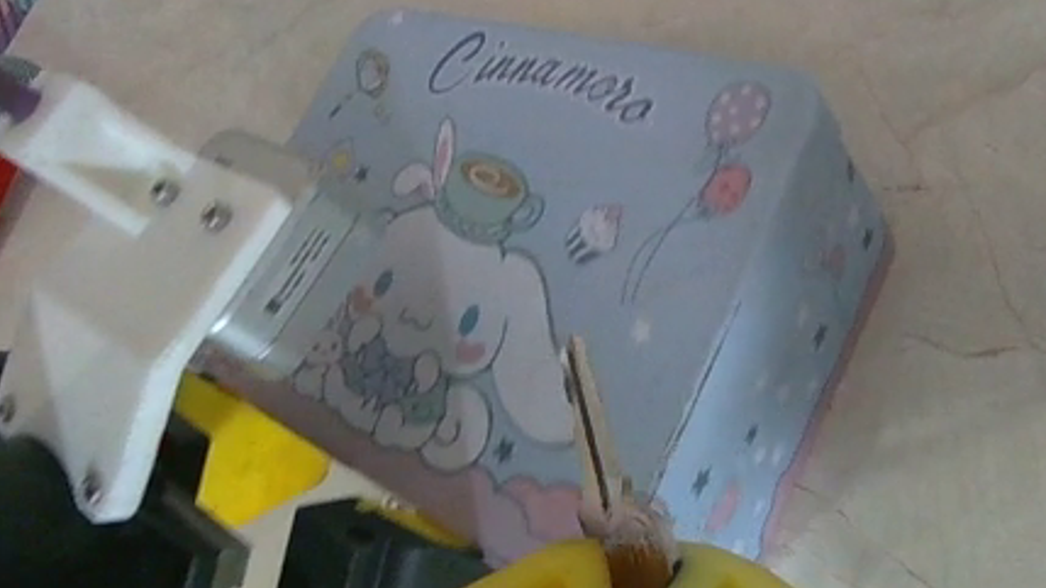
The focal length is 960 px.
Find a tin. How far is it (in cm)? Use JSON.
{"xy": [574, 213], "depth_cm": 21.9}
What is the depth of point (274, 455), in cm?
24.4
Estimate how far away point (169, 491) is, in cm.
18.7
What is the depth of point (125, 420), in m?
0.17
